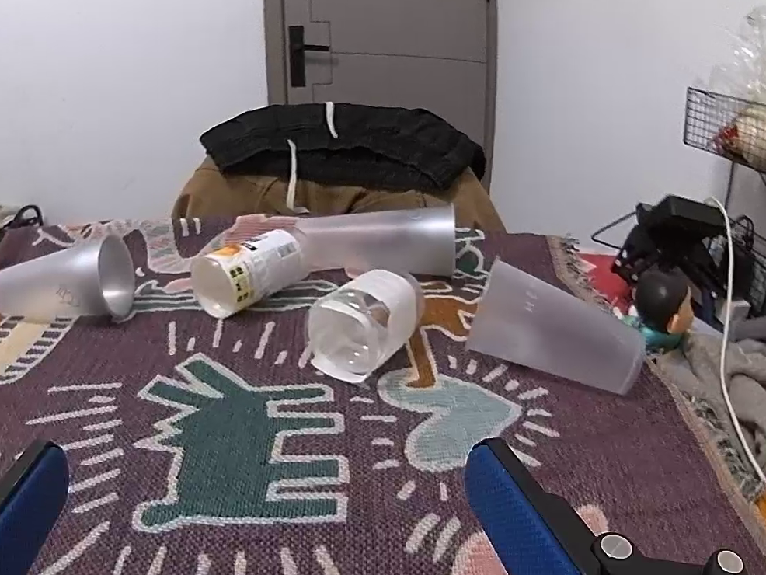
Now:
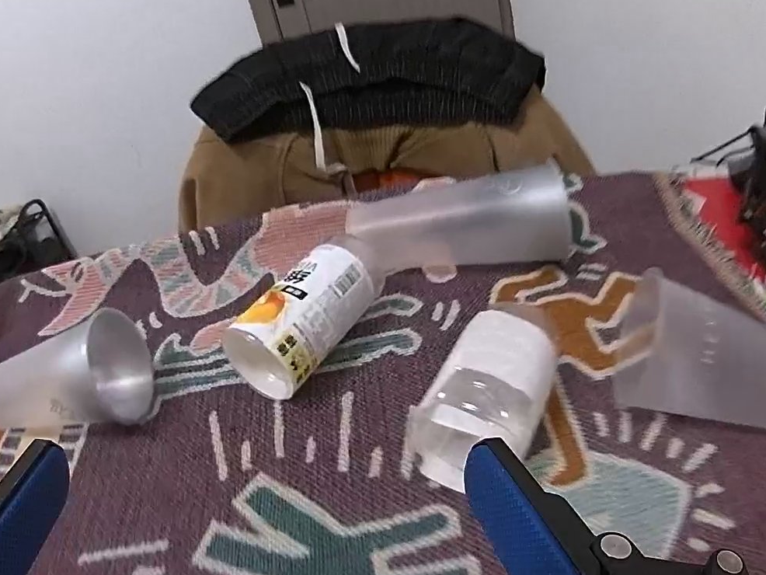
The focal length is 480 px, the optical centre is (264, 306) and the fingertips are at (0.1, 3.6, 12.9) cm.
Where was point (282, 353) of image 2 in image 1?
[232, 275]
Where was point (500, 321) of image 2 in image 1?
[380, 273]
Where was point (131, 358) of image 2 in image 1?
[122, 279]
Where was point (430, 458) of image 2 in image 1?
[319, 356]
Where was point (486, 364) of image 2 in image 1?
[361, 287]
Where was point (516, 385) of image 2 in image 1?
[379, 299]
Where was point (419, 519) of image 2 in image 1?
[305, 389]
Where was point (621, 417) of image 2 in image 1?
[469, 361]
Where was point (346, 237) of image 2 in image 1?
[293, 229]
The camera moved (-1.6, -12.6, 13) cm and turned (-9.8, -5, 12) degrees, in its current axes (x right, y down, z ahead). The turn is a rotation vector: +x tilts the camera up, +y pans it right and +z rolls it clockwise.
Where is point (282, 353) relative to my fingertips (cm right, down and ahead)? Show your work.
Match in image 1: (232, 275)
Lens distortion: small
With the camera's turn undone = (232, 275) rotated by (9.8, 5, -12) degrees = (259, 195)
Disparity in y = 195 − 353 = -158 px
Pixels from centre = 195 − 306 = -111 px
Depth = (focal length × move down − pixels from centre × move ahead) ÷ disparity = (480 × (-12.6) − (-111) × 13) ÷ (-158) = (-6048 − (-1443)) ÷ (-158) = -4605 ÷ (-158) = 29.1 cm
Right of the camera = (x − centre x) × depth ÷ focal length = (282 − 264) × 29.1 ÷ 480 = 1.1 cm
Down from the camera = (y − centre y) × depth ÷ focal length = (353 − 306) × 29.1 ÷ 480 = 2.8 cm
From the fingertips = (right, down, depth) − fingertips = (1.1, 2.8, 29.1) − (0.1, 3.6, 12.9) = (1.0, -0.8, 16.2) cm
Would the fingertips close on that exact spot? no
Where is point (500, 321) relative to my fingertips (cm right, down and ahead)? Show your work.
Match in image 1: (380, 273)
Lens distortion: large, but it has little effect on this depth
With the camera's turn undone = (380, 273) rotated by (9.8, 5, -12) degrees = (411, 158)
Disparity in y = 158 − 321 = -163 px
Pixels from centre = 158 − 306 = -148 px
Depth = (focal length × move down − pixels from centre × move ahead) ÷ disparity = (480 × (-12.6) − (-148) × 13) ÷ (-163) = (-6048 − (-1924)) ÷ (-163) = -4124 ÷ (-163) = 25.3 cm
Right of the camera ≈ 13.6 cm
Down from the camera ≈ 0.8 cm
From the fingertips = (right, down, depth) − fingertips = (13.6, 0.8, 25.3) − (0.1, 3.6, 12.9) = (13.5, -2.8, 12.4) cm
Would the fingertips close on that exact spot? no
